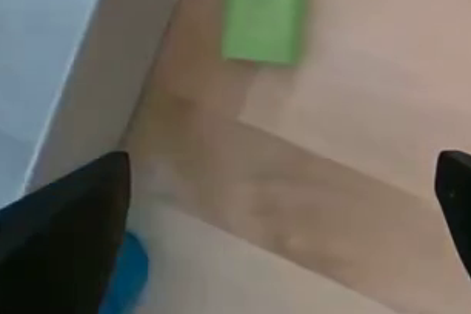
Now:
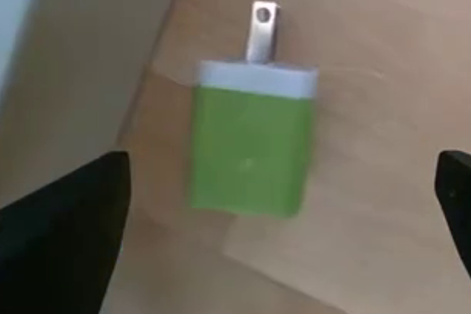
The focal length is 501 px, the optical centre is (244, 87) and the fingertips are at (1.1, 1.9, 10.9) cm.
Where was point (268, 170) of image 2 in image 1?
[276, 28]
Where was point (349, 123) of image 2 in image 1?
[334, 15]
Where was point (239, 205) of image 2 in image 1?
[256, 53]
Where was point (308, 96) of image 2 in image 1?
out of view
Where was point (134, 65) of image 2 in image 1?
out of view
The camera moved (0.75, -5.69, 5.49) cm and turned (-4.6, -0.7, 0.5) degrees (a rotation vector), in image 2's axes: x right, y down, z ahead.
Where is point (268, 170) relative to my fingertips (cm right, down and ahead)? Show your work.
Match in image 1: (276, 28)
Lens distortion: small
With the camera's turn undone = (276, 28) rotated by (4.6, 0.7, -0.5) degrees = (282, -14)
Disparity in y = -14 - 170 = -184 px
Pixels from centre = -14 - 87 = -101 px
Depth = (focal length * move down - pixels from centre * move ahead) / disparity = (501 * (-5.69) - (-101) * 5.49) / (-184) = (-2850.69 - (-554.49)) / (-184) = -2296.2 / (-184) = 12.5 cm
Right of the camera = (x - centre x) * depth / focal length = (268 - 244) * 12.5 / 501 = 0.6 cm
Down from the camera = (y - centre y) * depth / focal length = (170 - 87) * 12.5 / 501 = 2.1 cm
Offset = (right, down, depth) - fingertips = (0.6, 2.1, 12.5) - (1.1, 1.9, 10.9) = (-0.5, 0.2, 1.6) cm
Is that point where the fingertips would close? maybe
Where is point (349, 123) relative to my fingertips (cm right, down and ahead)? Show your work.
Match in image 1: (334, 15)
Lens distortion: small
With the camera's turn undone = (334, 15) rotated by (4.6, 0.7, -0.5) degrees = (341, -28)
Disparity in y = -28 - 123 = -151 px
Pixels from centre = -28 - 87 = -115 px
Depth = (focal length * move down - pixels from centre * move ahead) / disparity = (501 * (-5.69) - (-115) * 5.49) / (-151) = (-2850.69 - (-631.35)) / (-151) = -2219.34 / (-151) = 14.7 cm
Right of the camera = (x - centre x) * depth / focal length = (349 - 244) * 14.7 / 501 = 3.1 cm
Down from the camera = (y - centre y) * depth / focal length = (123 - 87) * 14.7 / 501 = 1.1 cm
Offset = (right, down, depth) - fingertips = (3.1, 1.1, 14.7) - (1.1, 1.9, 10.9) = (2.0, -0.8, 3.8) cm
Is that point where the fingertips would close? no
